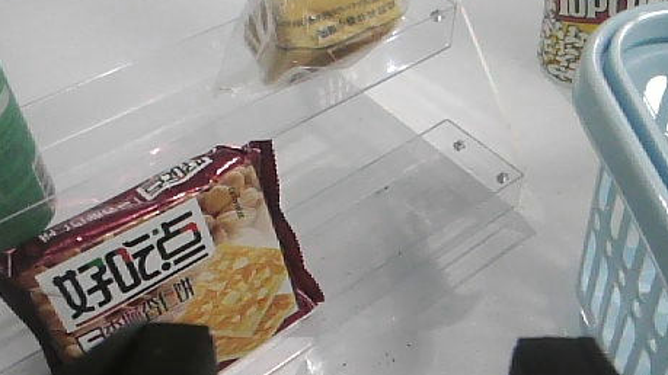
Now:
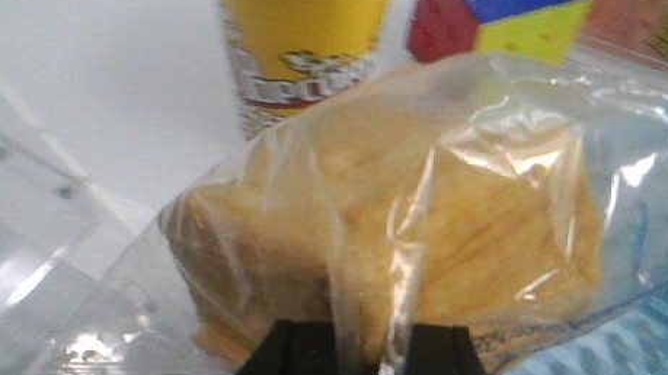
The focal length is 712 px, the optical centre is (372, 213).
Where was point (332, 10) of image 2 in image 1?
out of view
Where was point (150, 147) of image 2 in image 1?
[460, 55]
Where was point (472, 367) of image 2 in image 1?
on the gripper
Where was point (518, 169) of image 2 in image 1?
out of view
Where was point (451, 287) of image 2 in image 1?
out of view
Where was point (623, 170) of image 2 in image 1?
out of view
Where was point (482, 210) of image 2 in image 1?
out of view
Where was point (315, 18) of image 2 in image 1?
out of view
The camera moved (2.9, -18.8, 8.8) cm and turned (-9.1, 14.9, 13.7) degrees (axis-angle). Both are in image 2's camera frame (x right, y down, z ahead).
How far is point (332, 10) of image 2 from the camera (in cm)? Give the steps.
Match in image 1: out of view, so can't triangulate
Depth by eye ≈ 38.4 cm
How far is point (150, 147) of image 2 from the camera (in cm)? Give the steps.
Match in image 1: (460, 55)
Lens distortion: small
Without the rotation = (460, 55) rotated by (9.1, -14.9, -13.7) degrees = (218, -65)
Shift in y = -65 − 147 = -212 px
Pixels from centre = -65 − 213 = -278 px
Depth = (focal length × move down − pixels from centre × move ahead) / shift = (712 × (-18.8) − (-278) × 8.8) / (-212) = (-13385.6 − (-2446.4)) / (-212) = -10939.2 / (-212) = 51.6 cm
